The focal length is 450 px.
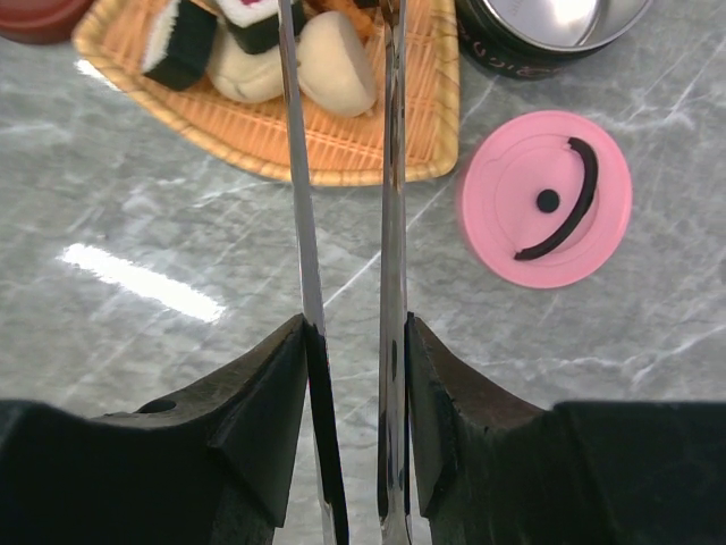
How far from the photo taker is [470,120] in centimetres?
31.4

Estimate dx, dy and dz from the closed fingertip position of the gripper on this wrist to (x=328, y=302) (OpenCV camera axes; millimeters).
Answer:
(-26, 5, 174)

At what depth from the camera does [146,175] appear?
0.303 metres

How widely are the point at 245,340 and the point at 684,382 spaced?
0.345 m

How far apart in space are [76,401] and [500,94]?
375mm

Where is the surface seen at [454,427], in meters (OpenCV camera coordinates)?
(0.012, 0.023, 0.064)

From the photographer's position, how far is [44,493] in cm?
3.6

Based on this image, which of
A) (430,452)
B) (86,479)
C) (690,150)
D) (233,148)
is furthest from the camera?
(690,150)

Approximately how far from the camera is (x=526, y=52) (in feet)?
0.842

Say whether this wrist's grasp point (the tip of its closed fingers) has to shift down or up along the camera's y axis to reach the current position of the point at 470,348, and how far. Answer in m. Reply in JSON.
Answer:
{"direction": "down", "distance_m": 0.040}

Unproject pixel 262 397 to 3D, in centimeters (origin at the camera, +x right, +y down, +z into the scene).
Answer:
(-2.2, 2.5, 8.9)

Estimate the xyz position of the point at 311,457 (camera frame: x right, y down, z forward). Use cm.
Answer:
(-4.6, 14.2, 33.8)

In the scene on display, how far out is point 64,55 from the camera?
28.9 centimetres

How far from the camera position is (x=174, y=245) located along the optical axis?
12.20 inches

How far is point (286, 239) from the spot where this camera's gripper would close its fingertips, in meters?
0.179

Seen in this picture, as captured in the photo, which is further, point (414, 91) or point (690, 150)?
point (690, 150)

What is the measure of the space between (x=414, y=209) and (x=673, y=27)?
227mm

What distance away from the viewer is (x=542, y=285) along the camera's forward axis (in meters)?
0.315

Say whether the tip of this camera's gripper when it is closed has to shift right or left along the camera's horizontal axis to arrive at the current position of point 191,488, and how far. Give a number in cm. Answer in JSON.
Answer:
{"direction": "left", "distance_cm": 1.8}

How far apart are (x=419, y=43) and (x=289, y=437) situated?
257mm

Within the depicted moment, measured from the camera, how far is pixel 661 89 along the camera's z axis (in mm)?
322

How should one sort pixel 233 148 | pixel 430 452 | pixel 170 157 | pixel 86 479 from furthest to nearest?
pixel 170 157, pixel 233 148, pixel 430 452, pixel 86 479

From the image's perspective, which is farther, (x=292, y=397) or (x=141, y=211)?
(x=141, y=211)

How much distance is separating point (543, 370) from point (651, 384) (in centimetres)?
9.1

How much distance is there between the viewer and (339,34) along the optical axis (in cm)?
24.5

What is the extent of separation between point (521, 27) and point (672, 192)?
0.167 metres
